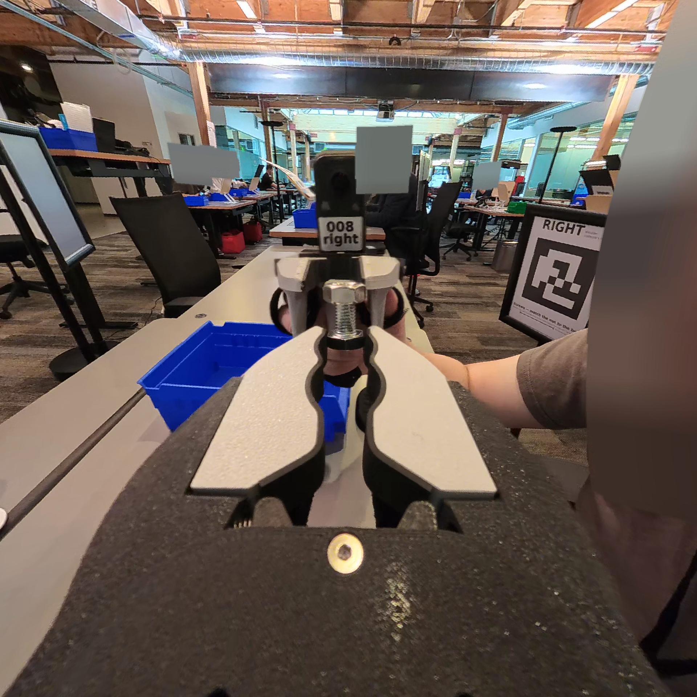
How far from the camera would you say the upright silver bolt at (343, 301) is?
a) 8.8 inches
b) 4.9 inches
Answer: b)
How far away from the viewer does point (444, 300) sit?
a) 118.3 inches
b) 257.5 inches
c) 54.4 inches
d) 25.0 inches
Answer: a)
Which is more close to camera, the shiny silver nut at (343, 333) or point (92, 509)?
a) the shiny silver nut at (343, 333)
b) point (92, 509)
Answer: a)
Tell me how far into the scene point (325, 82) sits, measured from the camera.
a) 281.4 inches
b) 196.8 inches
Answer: b)
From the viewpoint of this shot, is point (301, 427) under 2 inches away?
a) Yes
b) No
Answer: b)
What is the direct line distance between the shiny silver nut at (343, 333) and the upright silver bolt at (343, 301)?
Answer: 0.6 inches
